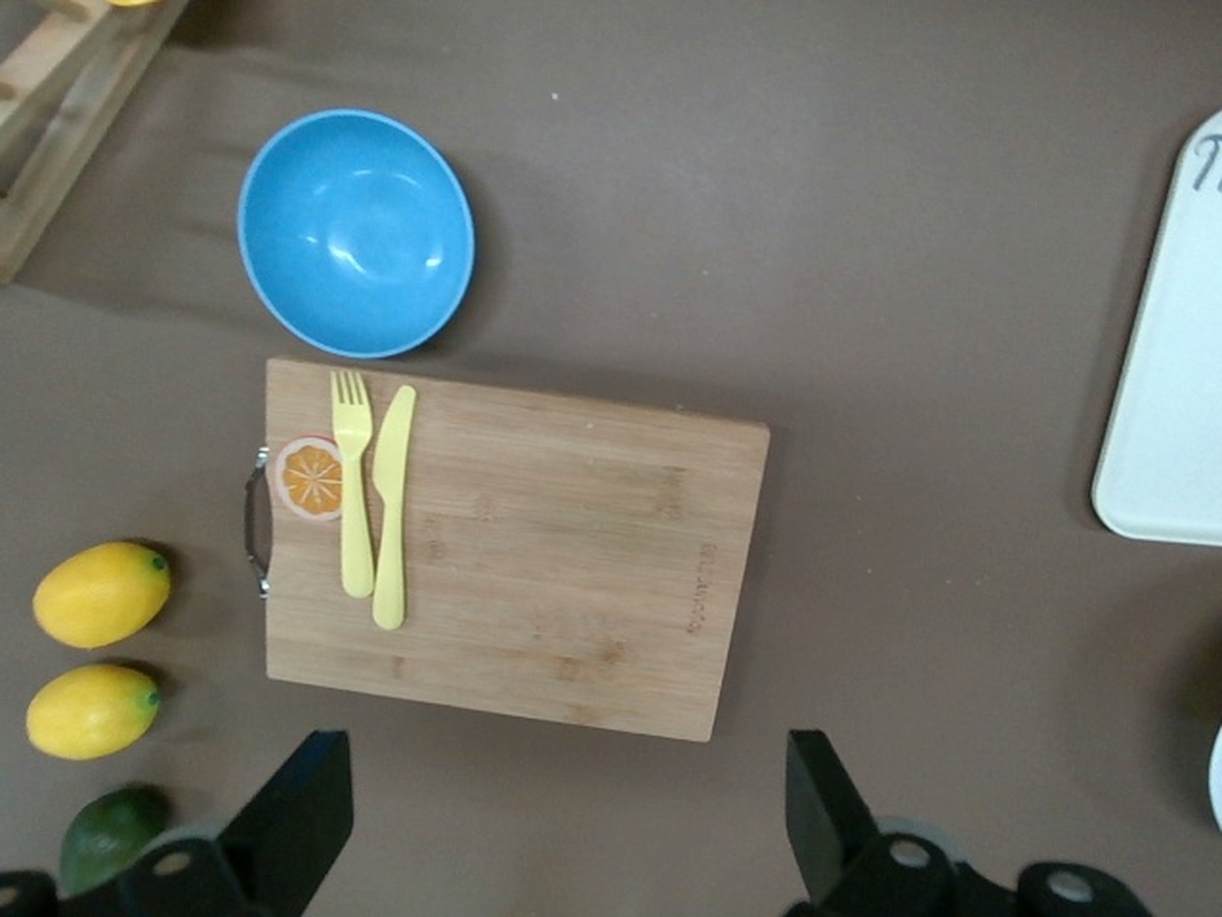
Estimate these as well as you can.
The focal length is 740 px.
In a horizontally flipped copy of this photo, is the orange at <308, 476> to the left or right of the dark green fruit at <117, 826>?
left
If the picture were reflected across its vertical centre line, is the orange at <308, 476> then to the left or right of the dark green fruit at <117, 826>?
left
